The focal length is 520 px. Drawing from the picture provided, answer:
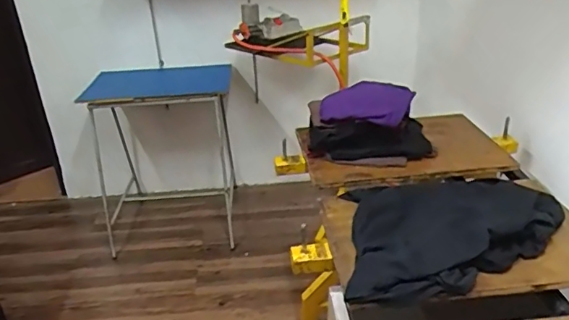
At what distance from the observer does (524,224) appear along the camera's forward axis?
45.95 inches

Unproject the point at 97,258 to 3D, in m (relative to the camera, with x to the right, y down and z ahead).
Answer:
(-0.922, 0.486, 2.546)

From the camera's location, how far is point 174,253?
266.0 cm

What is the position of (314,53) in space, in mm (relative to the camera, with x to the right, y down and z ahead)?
(139, -487, 2363)

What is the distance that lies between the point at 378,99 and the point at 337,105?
123 mm

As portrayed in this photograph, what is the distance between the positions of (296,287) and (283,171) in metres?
0.882

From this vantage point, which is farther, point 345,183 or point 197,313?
point 197,313

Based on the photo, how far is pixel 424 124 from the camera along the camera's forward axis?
6.043 ft

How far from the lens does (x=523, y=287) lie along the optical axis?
1.076 meters

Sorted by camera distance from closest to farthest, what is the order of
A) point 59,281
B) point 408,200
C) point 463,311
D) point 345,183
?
point 463,311, point 408,200, point 345,183, point 59,281

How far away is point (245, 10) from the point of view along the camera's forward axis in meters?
2.754

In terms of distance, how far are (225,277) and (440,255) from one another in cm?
153.9

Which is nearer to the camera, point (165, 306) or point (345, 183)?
point (345, 183)

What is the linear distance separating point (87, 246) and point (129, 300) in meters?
0.523

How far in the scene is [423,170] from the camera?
1.555m

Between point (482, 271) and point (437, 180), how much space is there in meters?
0.457

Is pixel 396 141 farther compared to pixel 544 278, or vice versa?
pixel 396 141

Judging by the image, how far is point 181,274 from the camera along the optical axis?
97.12 inches

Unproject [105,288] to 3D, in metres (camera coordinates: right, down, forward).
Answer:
(-0.818, 0.587, 2.369)

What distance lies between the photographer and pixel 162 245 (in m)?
2.710

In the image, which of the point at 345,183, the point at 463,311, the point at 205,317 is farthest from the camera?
the point at 205,317

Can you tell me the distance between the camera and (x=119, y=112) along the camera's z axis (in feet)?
8.415

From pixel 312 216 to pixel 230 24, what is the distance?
1.137 m
